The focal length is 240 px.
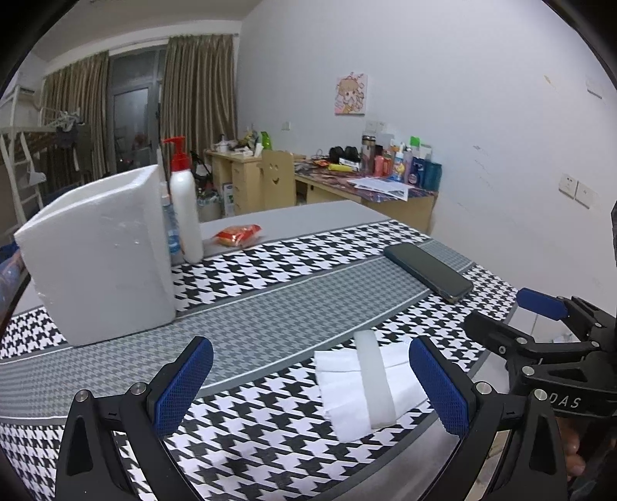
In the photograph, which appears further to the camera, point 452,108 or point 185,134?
point 185,134

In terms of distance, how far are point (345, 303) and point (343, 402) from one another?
0.14 m

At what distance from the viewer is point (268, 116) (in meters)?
2.23

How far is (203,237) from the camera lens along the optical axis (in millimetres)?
425

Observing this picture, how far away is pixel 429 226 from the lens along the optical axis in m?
1.15

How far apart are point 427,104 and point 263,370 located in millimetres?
1320

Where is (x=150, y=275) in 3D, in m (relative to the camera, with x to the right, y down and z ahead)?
(-0.157, 0.007, 0.197)

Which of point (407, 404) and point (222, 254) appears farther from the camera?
point (222, 254)

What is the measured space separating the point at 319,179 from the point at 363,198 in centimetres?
28.0

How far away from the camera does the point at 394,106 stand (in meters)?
1.05

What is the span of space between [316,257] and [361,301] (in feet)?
0.39

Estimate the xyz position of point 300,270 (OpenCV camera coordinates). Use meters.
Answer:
(-0.014, 0.003, 0.349)

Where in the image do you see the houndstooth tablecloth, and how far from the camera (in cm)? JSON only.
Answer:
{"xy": [270, 328], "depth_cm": 24.9}

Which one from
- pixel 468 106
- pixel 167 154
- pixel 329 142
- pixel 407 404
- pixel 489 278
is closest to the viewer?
pixel 407 404

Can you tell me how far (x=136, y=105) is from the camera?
85.38 inches

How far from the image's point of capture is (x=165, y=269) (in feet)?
0.81

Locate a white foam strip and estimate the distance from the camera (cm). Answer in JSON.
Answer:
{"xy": [372, 380], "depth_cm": 18.8}

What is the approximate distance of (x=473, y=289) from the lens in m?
0.33

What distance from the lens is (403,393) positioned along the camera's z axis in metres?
0.18

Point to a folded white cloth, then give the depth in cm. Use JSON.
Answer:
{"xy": [347, 389], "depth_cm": 18.3}

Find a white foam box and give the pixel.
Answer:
[96,254]
